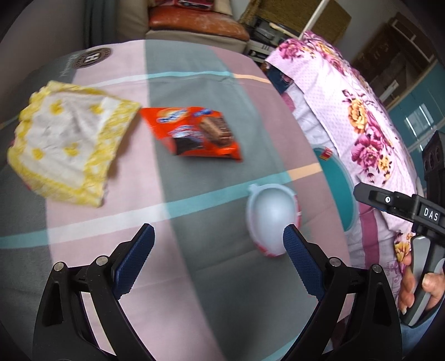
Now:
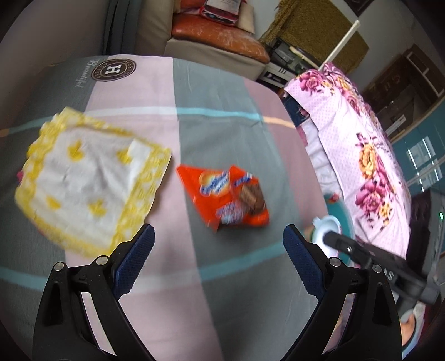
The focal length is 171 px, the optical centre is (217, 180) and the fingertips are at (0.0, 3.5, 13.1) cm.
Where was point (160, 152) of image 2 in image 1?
[129, 104]
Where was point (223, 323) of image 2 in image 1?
[201, 274]
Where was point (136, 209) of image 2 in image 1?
[105, 147]
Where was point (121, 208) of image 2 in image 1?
[91, 148]
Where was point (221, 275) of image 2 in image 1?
[192, 212]
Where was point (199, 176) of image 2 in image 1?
[159, 112]
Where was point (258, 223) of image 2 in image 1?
[225, 152]
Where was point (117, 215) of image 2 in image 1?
[88, 154]
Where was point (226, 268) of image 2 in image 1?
[197, 205]
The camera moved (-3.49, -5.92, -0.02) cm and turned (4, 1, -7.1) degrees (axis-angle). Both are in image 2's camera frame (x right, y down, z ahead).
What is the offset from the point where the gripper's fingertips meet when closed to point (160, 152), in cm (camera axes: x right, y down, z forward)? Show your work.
Same point in image 1: (129, 104)
Lens distortion: too large to triangulate
Estimated depth ~ 17.0 cm
Right of the camera ~ -6.0 cm
Down from the camera ~ -3.0 cm
From the fingertips = (right, down, depth) - fingertips = (-6.0, -3.0, 17.0) - (0.0, 3.5, 13.1) = (-6.0, -6.5, 3.9) cm
Is that point where the fingertips would close? no
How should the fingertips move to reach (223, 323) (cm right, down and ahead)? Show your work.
Same point in image 1: (201, 274)
Lens distortion: too large to triangulate
Estimated depth ~ 13.0 cm
Right of the camera ~ 0.6 cm
Down from the camera ~ 14.7 cm
From the fingertips = (right, down, depth) - fingertips = (0.6, 14.7, 13.0) - (0.0, 3.5, 13.1) = (0.6, 11.2, -0.1) cm
Is that point where the fingertips would close? no
